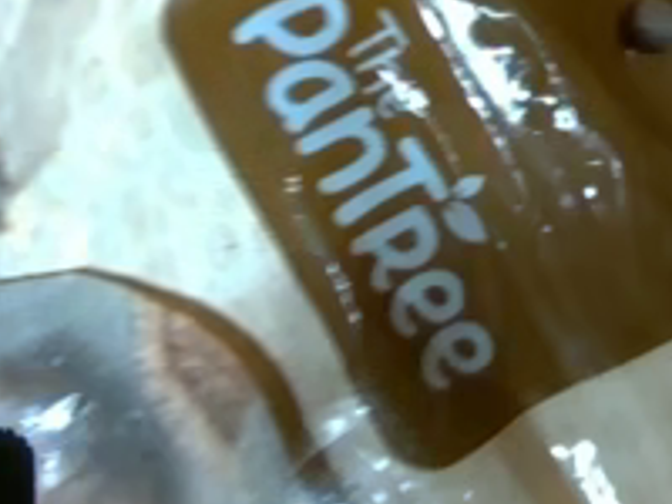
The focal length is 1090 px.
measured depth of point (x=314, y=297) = 0.143 m
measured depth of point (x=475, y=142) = 0.134 m
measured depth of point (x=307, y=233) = 0.141 m
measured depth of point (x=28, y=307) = 0.167 m
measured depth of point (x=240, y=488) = 0.155 m
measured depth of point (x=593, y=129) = 0.132 m
